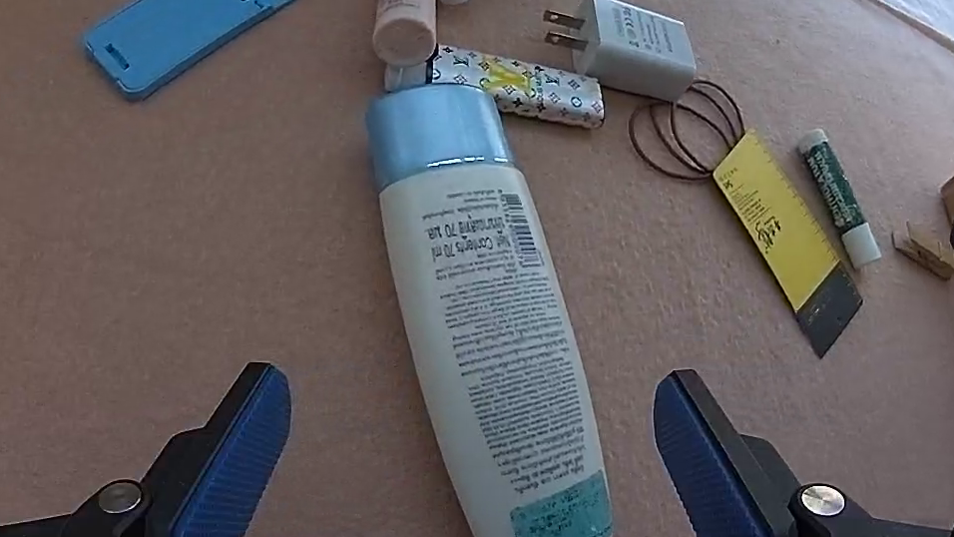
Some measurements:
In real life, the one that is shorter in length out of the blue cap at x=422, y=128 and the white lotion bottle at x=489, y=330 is the blue cap.
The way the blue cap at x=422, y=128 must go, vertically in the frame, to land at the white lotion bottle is down.
